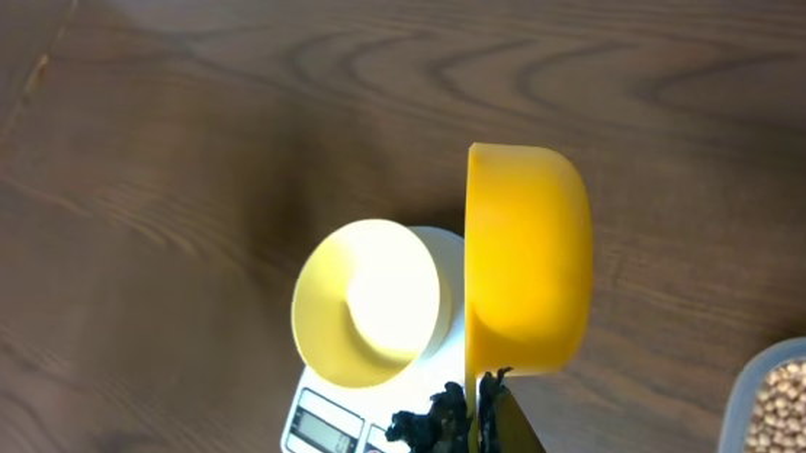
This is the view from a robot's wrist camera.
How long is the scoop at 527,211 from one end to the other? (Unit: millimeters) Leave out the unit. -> 54
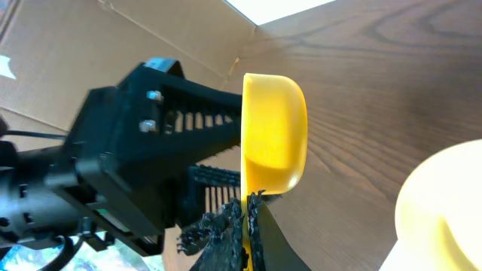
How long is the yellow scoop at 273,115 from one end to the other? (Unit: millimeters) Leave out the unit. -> 54
